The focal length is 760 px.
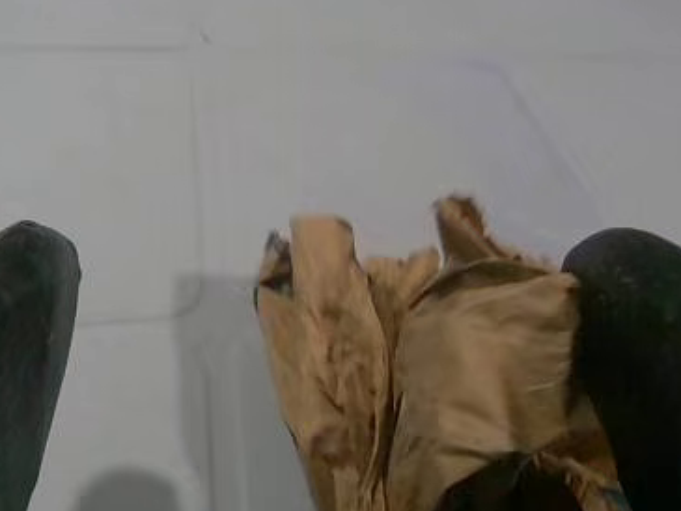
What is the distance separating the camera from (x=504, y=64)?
0.283 m

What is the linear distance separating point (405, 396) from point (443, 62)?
20.0 centimetres

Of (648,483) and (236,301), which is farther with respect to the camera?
(236,301)

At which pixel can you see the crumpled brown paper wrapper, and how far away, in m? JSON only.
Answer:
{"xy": [463, 454], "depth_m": 0.086}

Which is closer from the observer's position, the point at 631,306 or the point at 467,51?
the point at 631,306

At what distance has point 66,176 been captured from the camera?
0.183 m

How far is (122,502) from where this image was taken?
12.6 centimetres

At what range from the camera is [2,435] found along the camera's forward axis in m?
0.072

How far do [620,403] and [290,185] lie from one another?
0.125m

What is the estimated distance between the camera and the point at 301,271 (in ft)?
0.399

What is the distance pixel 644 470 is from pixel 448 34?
23.3 cm

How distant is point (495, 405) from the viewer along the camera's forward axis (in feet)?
0.291

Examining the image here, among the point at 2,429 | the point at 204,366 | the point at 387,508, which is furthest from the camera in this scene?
the point at 204,366

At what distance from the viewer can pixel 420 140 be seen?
0.233 meters

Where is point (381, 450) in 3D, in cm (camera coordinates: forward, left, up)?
(10.0, -0.5, -2.5)

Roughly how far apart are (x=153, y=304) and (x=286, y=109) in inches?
3.59

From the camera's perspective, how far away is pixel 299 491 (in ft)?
0.447

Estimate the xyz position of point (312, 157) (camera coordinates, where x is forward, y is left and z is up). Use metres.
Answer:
(0.213, 0.008, 0.028)
